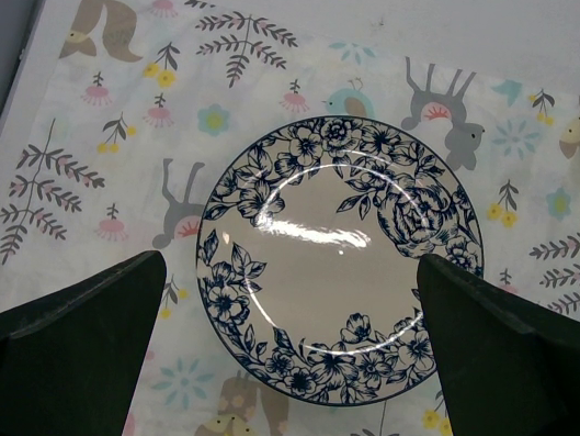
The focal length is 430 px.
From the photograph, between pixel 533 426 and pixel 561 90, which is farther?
pixel 561 90

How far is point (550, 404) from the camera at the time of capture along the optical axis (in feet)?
0.222

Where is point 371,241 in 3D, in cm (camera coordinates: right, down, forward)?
(6.4, 1.8, 33.4)

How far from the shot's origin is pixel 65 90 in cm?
35.3

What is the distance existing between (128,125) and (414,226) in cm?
24.3

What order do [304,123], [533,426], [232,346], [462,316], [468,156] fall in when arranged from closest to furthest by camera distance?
[533,426], [462,316], [232,346], [304,123], [468,156]

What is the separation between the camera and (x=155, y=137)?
34.8 centimetres

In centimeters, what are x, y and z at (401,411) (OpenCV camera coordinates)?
(8.5, 14.6, 32.1)

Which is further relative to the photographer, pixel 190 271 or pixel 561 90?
pixel 561 90

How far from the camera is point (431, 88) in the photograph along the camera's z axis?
36.1 cm

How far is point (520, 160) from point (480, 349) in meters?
0.309

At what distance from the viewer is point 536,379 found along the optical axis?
72mm

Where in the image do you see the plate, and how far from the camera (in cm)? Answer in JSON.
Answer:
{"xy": [339, 260], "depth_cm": 33.2}

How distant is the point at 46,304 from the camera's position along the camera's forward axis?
9.7 cm

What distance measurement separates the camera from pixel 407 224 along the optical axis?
336 millimetres

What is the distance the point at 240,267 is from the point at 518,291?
0.221 meters

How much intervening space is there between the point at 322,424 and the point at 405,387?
0.068 meters

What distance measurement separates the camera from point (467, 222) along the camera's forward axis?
12.83 inches
